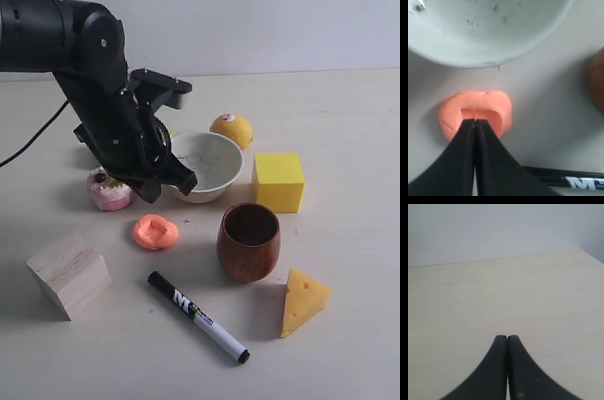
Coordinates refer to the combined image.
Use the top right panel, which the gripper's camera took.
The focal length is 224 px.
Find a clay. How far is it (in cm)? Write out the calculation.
Location: (449, 116)
Edges: (438, 117), (511, 112)
Apparent size = √((511 - 438)² + (117 - 112)²) = 73 px
Actual size ≈ 6.2 cm
Distance = focal length · actual size / apparent size = 224 · 6.2 / 73 = 19.0 cm
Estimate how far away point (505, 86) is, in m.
0.193
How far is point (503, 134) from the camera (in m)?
0.199
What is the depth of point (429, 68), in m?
0.186
